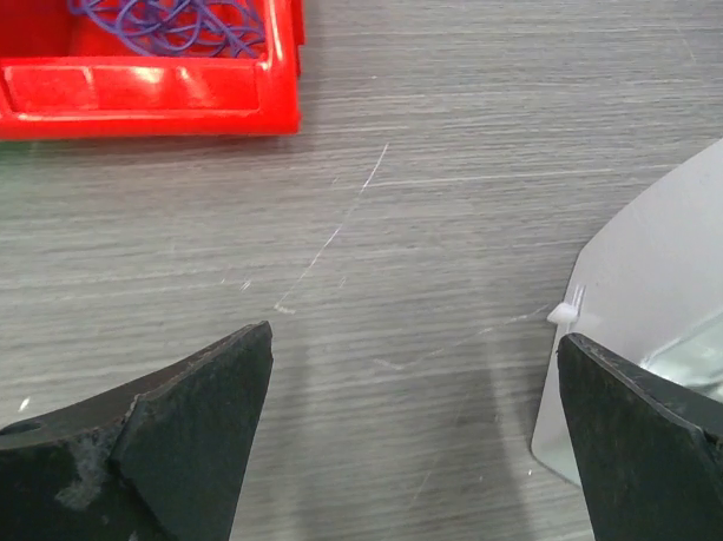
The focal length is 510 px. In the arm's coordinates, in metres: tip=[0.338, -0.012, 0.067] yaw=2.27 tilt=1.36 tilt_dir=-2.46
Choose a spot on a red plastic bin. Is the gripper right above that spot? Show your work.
Red plastic bin: pixel (52, 81)
Going straight down, the gripper lands at: (401, 392)
Gap right in the image ≈ -0.136 m
Gap up in the image ≈ 0.100 m
Image right, in the arm's axes = (cos(yaw), sin(yaw)) = (cos(2.27), sin(2.27)) = (-0.644, 0.765)
Image up, in the arm's axes = (-sin(yaw), cos(yaw)) = (-0.765, -0.644)
Move = gap right · image right + gap up · image up = -0.136 · (-0.644, 0.765) + 0.100 · (-0.765, -0.644) = (0.011, -0.168) m
Goal = tip + move = (0.338, -0.012) + (0.011, -0.168) = (0.349, -0.180) m
Length of the move = √(0.011² + (-0.168)²) = 0.168 m
Lined up (within 0.02 m)? 0.168 ≥ 0.02, so no
